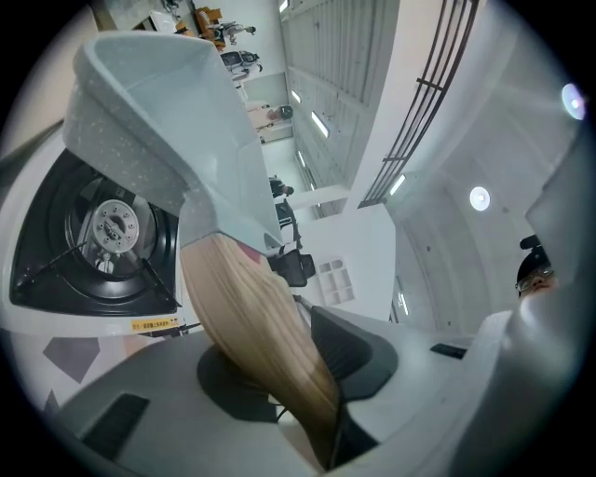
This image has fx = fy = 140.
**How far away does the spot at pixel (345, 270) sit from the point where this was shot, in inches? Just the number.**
118.5

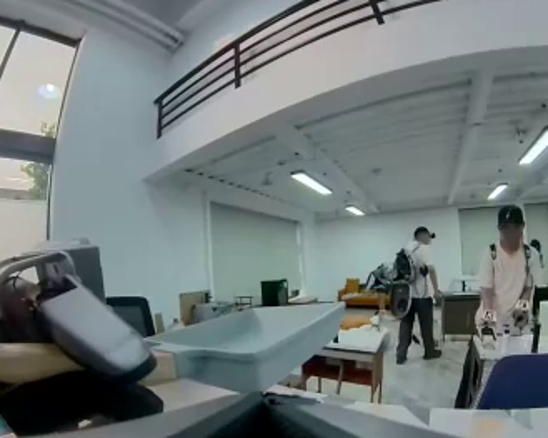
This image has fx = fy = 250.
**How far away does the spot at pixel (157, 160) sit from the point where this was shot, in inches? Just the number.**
124.8

